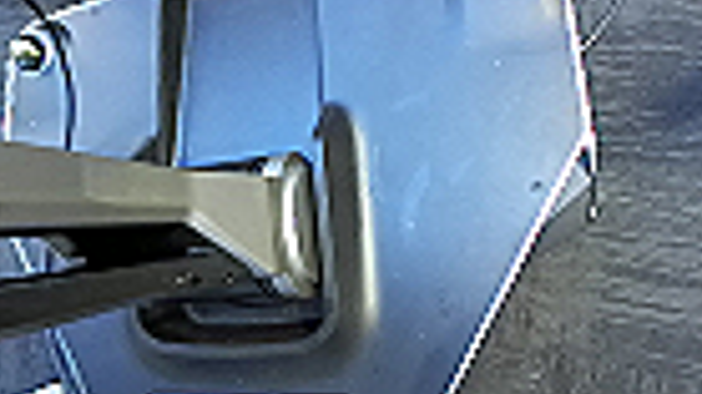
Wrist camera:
* **point column 159, row 88 depth value:** 19.8 in
* **farther of point column 608, row 27 and point column 497, row 290:** point column 608, row 27
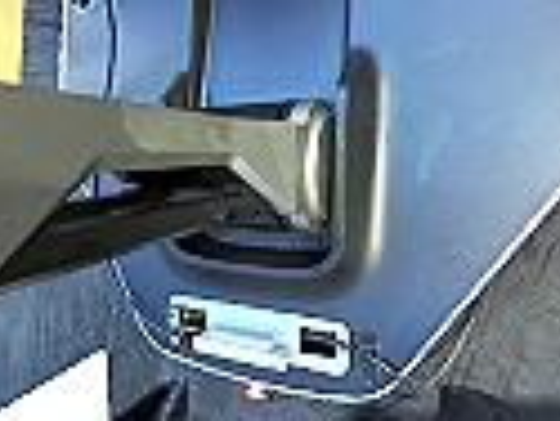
* **point column 132, row 114 depth value:** 7.0 in
* **farther of point column 42, row 293 and point column 539, row 203:** point column 42, row 293
